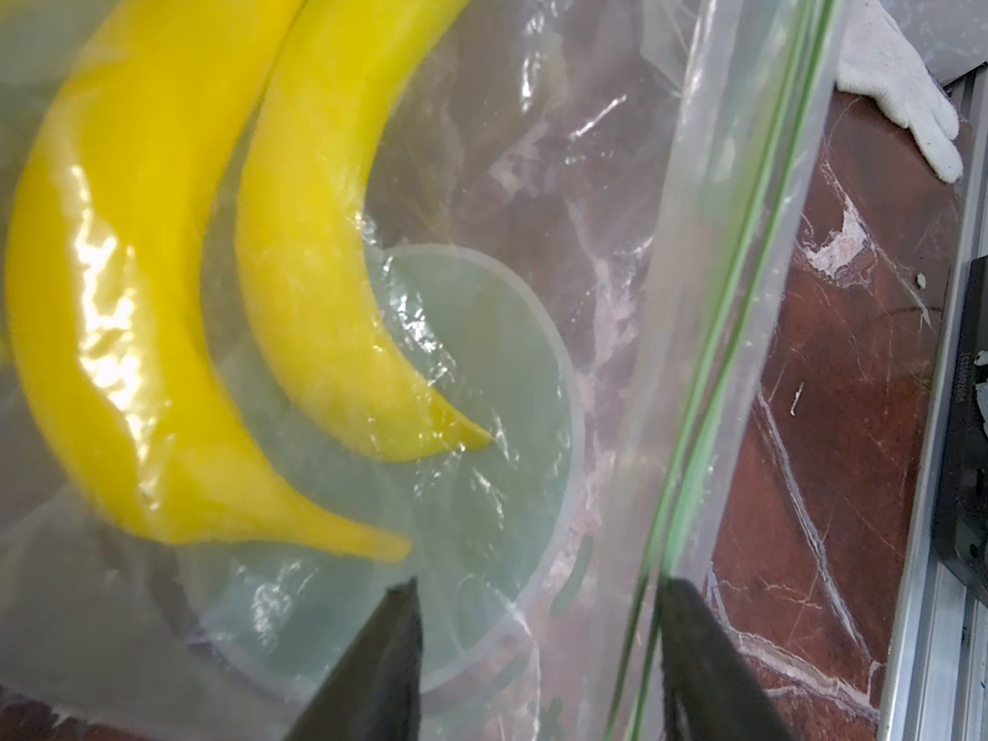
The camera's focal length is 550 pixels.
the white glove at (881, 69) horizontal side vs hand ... right
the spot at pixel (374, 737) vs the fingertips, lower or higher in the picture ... lower
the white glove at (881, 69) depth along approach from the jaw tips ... 31.4 cm
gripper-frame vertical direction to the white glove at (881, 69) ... up
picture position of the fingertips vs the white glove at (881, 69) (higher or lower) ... lower
